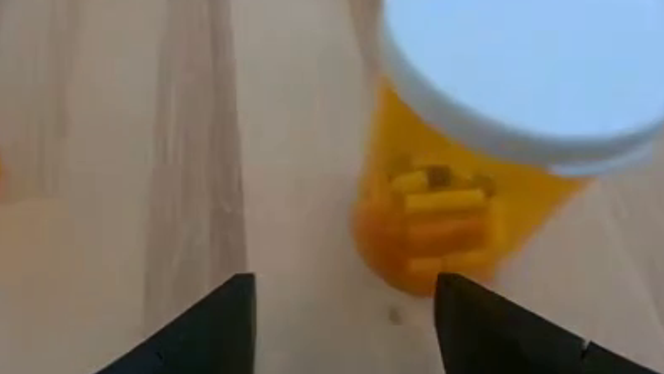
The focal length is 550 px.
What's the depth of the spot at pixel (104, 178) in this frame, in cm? about 13.5 centimetres
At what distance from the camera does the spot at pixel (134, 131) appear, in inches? about 5.7 inches
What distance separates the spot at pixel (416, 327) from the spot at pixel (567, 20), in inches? about 2.8 inches
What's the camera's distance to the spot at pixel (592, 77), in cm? about 7.7 centimetres
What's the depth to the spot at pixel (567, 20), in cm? about 8.2 centimetres
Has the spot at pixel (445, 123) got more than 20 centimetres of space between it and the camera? no
